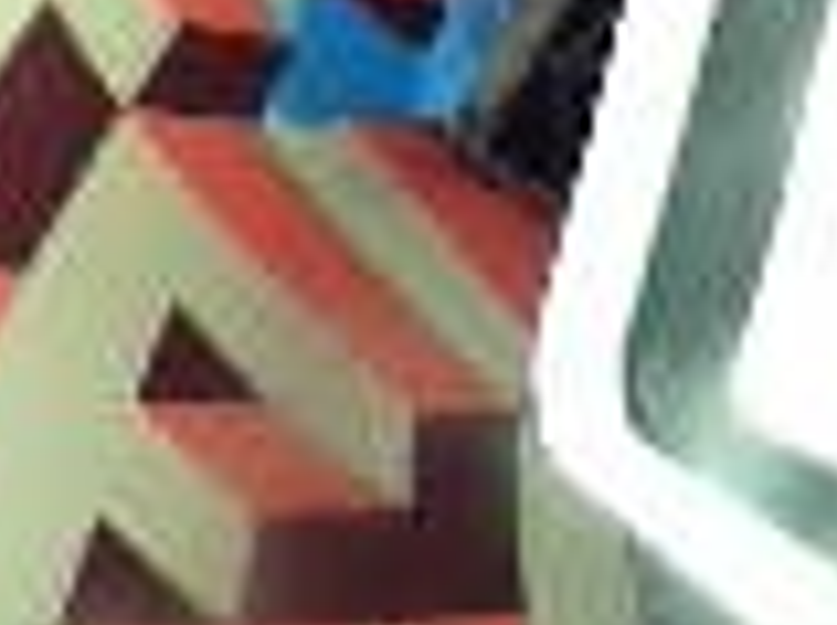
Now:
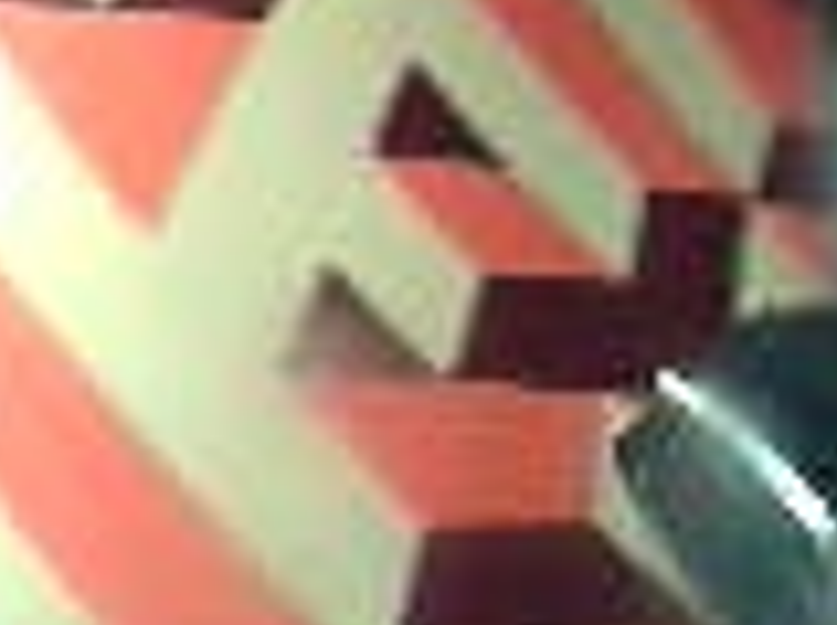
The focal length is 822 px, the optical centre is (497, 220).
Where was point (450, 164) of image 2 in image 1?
[217, 408]
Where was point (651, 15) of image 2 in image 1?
[408, 247]
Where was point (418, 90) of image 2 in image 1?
[181, 334]
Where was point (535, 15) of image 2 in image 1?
[294, 255]
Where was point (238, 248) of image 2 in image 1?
[3, 501]
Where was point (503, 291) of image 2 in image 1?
[279, 534]
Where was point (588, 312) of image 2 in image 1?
[367, 550]
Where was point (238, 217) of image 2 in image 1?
[2, 469]
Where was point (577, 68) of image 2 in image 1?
[339, 304]
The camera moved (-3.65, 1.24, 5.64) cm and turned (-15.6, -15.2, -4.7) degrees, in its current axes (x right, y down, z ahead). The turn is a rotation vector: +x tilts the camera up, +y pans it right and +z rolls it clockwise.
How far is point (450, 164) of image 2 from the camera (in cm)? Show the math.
In image 1: (217, 408)
Lens distortion: too large to triangulate
Depth by eye ≈ 169.2 cm
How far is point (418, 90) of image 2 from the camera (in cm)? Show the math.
In image 1: (181, 334)
Lens distortion: too large to triangulate
Depth by eye ≈ 174.5 cm
